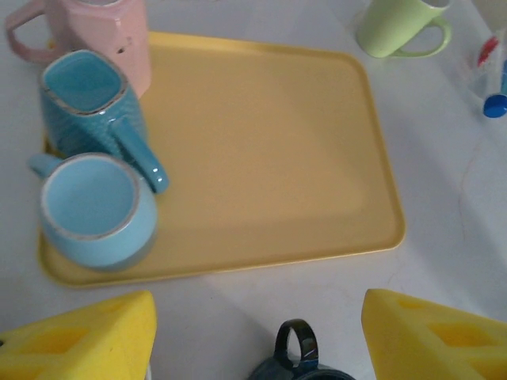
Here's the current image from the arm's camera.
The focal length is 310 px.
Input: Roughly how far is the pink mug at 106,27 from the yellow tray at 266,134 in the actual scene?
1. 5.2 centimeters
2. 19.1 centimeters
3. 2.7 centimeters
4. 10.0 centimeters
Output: 2. 19.1 centimeters
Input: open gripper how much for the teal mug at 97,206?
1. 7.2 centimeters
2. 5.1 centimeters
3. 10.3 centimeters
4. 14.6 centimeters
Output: 1. 7.2 centimeters
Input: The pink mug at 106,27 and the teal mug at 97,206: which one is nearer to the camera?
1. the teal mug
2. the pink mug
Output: 1. the teal mug
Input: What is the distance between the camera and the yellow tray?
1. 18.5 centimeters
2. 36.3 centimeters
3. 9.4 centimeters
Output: 2. 36.3 centimeters
